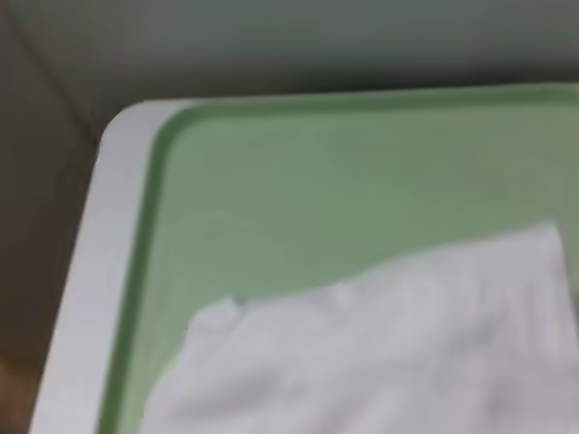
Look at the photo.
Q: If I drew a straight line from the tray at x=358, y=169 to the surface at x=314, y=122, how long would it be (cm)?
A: about 5 centimeters
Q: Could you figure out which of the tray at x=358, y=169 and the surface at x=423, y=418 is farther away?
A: the tray at x=358, y=169
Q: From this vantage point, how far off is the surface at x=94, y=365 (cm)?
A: about 45 centimeters
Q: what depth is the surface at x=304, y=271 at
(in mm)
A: about 472 millimeters
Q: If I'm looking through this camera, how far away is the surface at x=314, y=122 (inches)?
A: about 22 inches
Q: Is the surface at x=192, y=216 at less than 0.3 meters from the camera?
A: no
